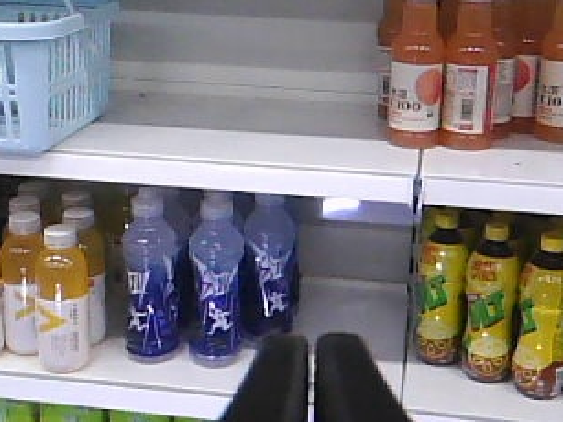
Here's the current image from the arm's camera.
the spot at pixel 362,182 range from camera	99.8 centimeters
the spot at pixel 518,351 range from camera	111.1 centimeters
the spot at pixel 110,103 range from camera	128.0 centimeters
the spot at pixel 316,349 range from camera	11.4 centimeters
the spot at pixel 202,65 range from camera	134.3 centimeters
